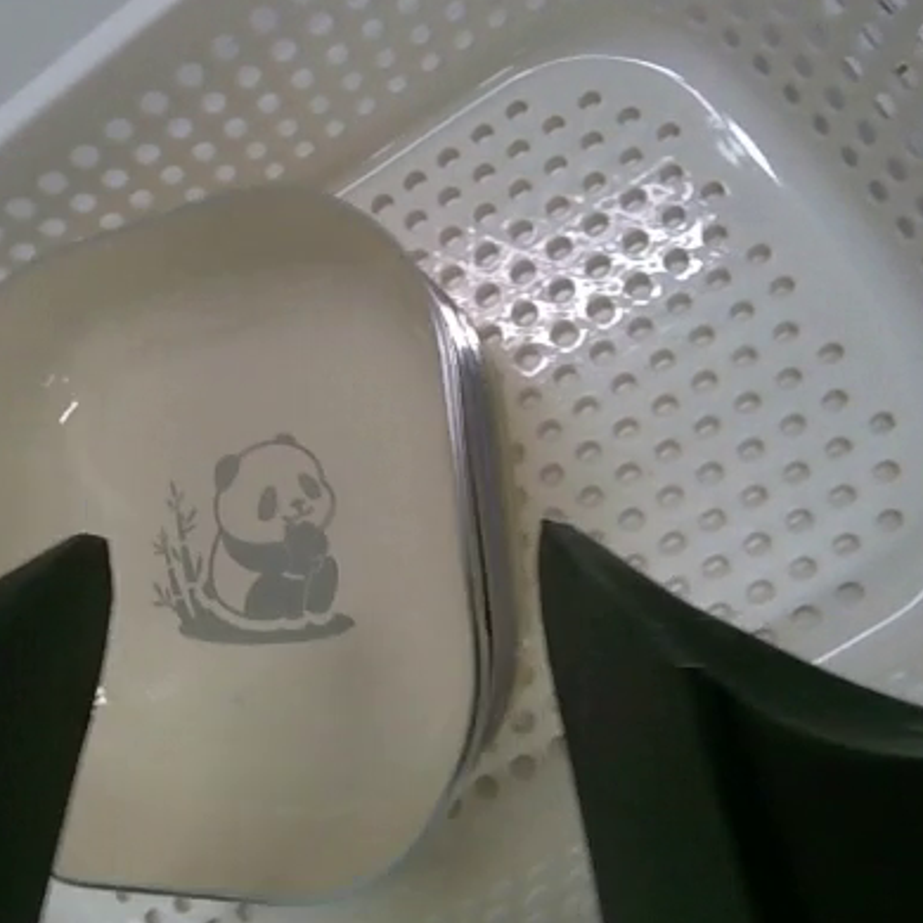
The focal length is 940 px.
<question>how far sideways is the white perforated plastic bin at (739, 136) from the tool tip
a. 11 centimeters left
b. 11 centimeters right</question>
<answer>b</answer>
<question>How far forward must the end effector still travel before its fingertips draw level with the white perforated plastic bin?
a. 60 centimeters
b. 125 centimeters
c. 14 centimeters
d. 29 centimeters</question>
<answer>c</answer>
